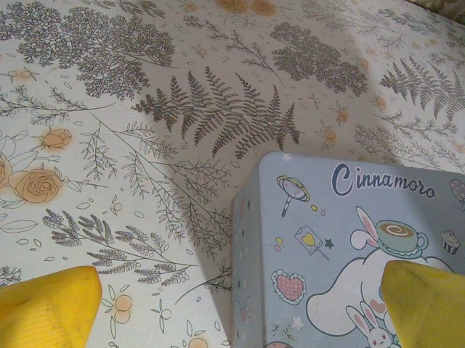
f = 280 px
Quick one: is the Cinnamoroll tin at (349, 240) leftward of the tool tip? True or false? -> False.
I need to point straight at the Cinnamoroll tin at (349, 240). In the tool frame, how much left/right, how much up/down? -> Right 6.5 cm, down 3.5 cm.
